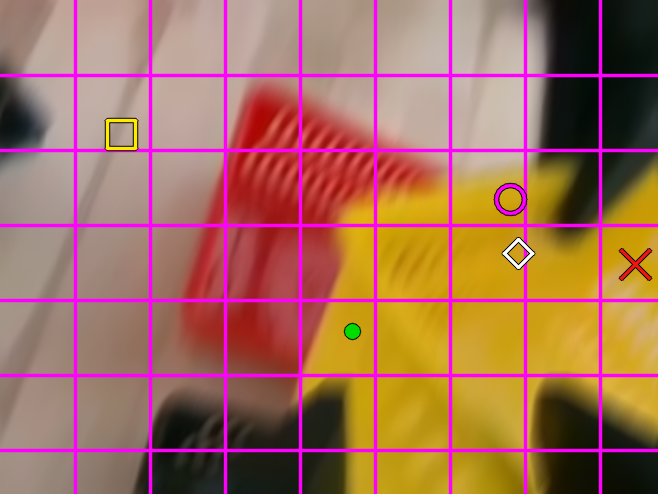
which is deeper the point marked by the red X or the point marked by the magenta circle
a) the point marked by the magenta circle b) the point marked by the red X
b
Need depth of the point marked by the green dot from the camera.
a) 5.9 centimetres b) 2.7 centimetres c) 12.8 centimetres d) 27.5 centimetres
c
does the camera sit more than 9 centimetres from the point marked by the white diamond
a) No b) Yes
b
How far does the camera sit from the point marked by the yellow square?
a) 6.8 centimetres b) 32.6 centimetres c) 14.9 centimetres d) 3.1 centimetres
b
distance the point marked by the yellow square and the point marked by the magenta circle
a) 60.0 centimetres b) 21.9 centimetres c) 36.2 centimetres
b
